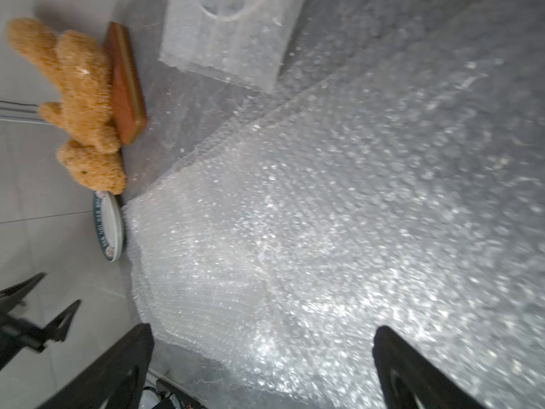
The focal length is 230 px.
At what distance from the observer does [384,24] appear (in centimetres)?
16.6

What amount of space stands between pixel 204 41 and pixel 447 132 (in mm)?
238

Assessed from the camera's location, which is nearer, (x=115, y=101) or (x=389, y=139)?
(x=389, y=139)

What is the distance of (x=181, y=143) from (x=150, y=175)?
13.2 cm

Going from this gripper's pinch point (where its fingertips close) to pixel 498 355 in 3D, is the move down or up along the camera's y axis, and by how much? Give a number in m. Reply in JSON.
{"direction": "down", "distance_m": 0.039}

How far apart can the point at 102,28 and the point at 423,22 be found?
2.031ft

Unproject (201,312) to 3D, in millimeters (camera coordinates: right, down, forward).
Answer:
(-118, 165, 374)

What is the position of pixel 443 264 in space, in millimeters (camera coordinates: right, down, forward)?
(118, 39, 161)

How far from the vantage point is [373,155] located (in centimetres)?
18.0

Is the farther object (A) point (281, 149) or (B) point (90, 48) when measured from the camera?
(B) point (90, 48)

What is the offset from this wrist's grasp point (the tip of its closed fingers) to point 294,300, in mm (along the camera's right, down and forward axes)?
(24, 45, 150)

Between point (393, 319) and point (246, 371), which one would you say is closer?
point (393, 319)

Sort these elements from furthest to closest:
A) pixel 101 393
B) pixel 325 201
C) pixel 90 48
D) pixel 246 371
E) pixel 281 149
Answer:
1. pixel 90 48
2. pixel 246 371
3. pixel 281 149
4. pixel 325 201
5. pixel 101 393

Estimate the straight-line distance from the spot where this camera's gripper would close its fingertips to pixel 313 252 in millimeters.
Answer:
135

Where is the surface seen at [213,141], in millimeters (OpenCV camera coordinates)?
(-79, -78, 301)

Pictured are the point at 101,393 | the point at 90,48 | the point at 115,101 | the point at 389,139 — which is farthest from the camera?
the point at 115,101

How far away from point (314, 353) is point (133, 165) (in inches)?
18.71

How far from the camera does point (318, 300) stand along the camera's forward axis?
226 mm

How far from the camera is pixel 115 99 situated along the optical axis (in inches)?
17.09

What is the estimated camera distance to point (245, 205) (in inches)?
10.83

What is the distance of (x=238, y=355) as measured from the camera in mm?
324

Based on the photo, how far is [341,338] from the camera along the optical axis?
217 mm

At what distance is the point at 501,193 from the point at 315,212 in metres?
0.124

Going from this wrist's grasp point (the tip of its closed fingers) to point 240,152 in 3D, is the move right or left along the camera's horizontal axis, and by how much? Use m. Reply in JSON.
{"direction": "left", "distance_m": 0.036}

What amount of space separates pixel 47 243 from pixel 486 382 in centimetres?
90.2

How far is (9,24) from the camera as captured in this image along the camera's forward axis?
375 millimetres

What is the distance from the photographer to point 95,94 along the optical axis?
424 mm
